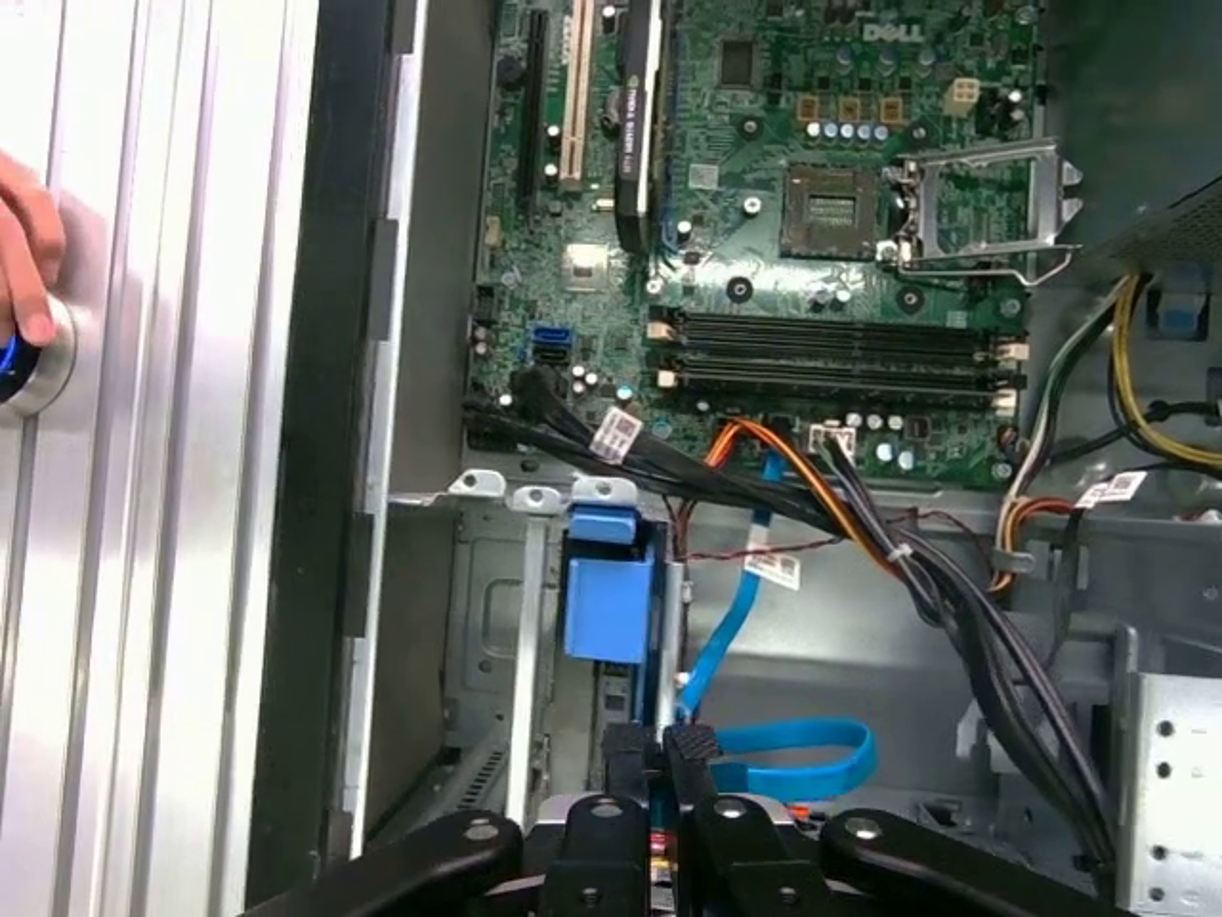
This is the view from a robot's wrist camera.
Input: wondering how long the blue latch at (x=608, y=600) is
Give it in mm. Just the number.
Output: 41
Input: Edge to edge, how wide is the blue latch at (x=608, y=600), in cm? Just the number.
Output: 2.2
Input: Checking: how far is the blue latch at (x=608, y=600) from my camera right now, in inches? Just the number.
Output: 7.8
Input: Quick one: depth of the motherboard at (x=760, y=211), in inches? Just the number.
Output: 13.4
